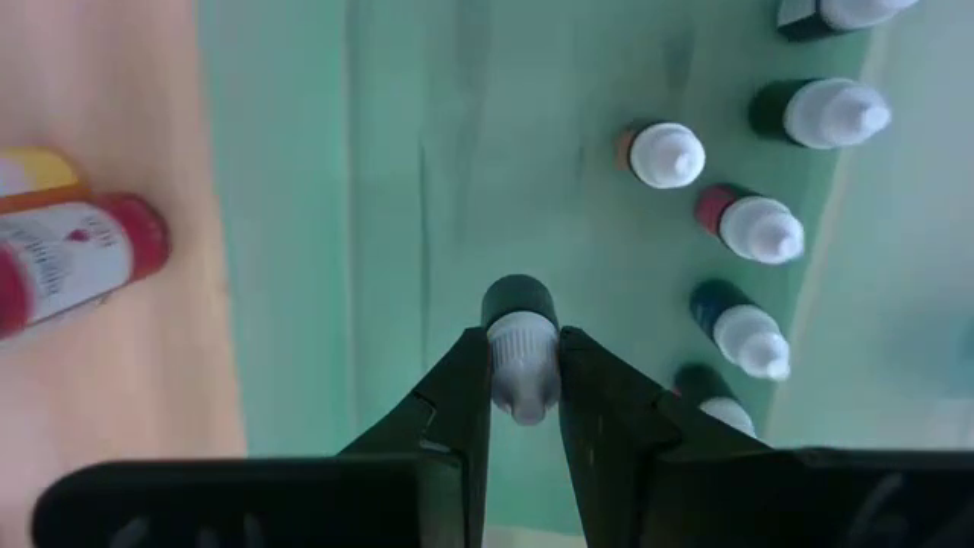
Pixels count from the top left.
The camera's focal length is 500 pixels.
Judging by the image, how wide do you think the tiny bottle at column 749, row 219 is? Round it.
2 centimetres.
